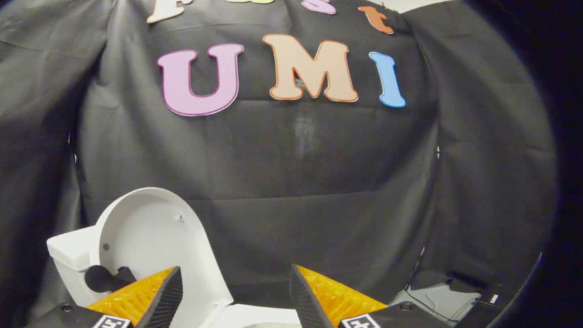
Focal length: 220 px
Give me the direct distance from the surface at x=318, y=103 to the surface at x=272, y=212. Roughly is fine.
About 465 millimeters.
Could you estimate how far the surface at x=410, y=131 is from the camera? Roughly is fine.
About 890 millimeters.
Please report the distance between the lens and the surface at x=245, y=65. Roughly is fine.
About 694 millimeters.
Find the real distance, not the image one, between the surface at x=410, y=131 and the surface at x=245, y=65. Roughly is fine.
About 752 millimeters.
Give an estimate of the distance between the surface at x=106, y=155 and the surface at x=427, y=145. Roughly is fine.
About 1381 millimeters.
